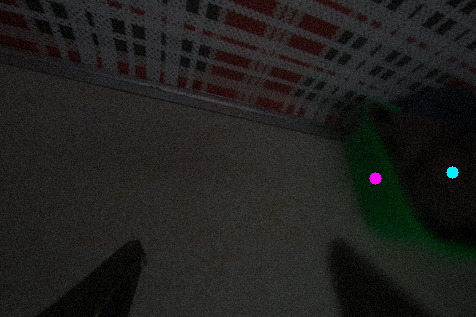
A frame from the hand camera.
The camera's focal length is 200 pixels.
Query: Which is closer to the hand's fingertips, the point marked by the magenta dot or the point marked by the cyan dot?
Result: The point marked by the magenta dot.
